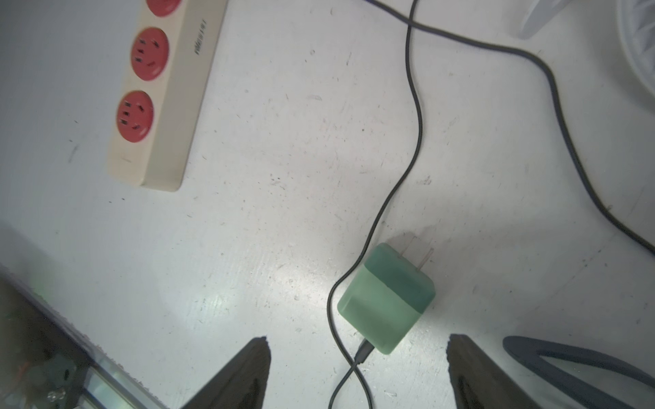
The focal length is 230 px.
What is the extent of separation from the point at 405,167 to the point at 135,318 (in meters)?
0.26

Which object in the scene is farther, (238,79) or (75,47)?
(75,47)

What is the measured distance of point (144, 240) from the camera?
20.1 cm

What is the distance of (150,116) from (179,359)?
0.18 metres

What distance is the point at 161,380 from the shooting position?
19.3 cm

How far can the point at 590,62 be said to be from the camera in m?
0.12

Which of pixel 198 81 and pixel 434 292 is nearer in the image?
pixel 434 292

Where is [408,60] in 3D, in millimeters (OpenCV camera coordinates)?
(46, -91, 148)

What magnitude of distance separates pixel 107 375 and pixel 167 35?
27.7 cm

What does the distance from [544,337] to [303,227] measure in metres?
0.15

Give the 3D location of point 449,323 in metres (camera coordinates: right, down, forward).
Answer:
(0.068, 0.064, 0.139)

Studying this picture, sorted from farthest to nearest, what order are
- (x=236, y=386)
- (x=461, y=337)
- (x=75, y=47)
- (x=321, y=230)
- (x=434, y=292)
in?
(x=75, y=47) > (x=321, y=230) > (x=434, y=292) > (x=461, y=337) > (x=236, y=386)

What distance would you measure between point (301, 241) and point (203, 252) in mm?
86

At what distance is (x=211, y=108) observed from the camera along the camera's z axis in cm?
18.6

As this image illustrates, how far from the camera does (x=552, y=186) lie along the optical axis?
12.8 centimetres

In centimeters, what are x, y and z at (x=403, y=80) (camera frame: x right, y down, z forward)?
(4.3, -7.9, 14.9)

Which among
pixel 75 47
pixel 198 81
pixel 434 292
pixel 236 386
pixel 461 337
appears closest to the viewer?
pixel 236 386

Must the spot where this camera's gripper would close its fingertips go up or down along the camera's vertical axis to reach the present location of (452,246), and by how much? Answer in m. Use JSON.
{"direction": "up", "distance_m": 0.031}

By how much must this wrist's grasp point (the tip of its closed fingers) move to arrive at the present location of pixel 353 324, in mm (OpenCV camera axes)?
(4, 7, 32)

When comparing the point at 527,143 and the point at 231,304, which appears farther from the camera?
the point at 231,304

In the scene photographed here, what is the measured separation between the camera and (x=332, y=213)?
0.16 meters

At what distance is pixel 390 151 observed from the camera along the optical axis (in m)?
0.15

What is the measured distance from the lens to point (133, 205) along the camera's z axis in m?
0.20

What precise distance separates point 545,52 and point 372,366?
204 mm

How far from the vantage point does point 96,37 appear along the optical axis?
22.1 centimetres

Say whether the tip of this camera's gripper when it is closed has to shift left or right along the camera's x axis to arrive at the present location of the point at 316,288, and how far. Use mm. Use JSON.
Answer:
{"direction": "left", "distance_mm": 20}

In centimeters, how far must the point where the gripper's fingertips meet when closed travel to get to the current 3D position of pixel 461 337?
4.7
